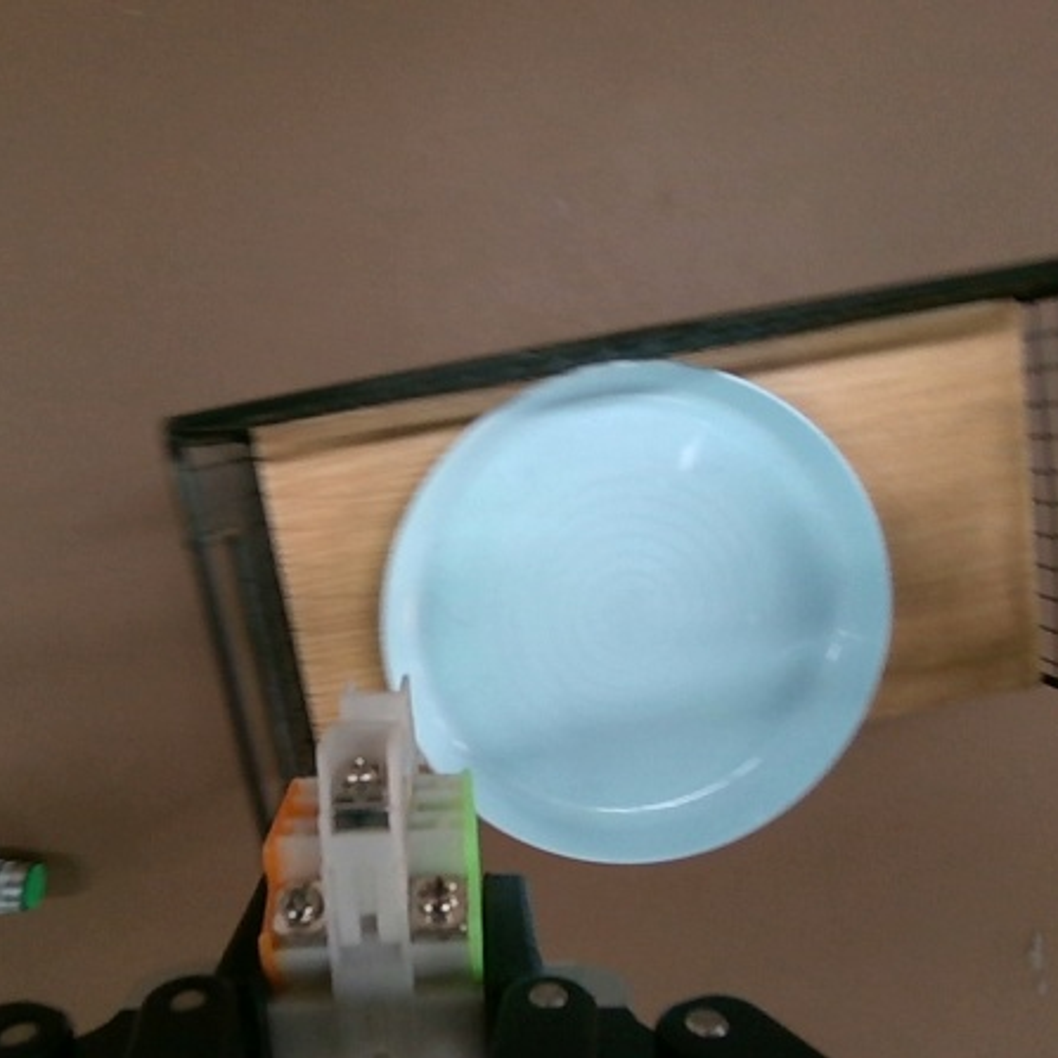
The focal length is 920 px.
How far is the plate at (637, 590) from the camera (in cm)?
34.3
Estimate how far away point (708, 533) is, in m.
0.345
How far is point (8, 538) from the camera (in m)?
0.487
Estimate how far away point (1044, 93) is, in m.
0.477
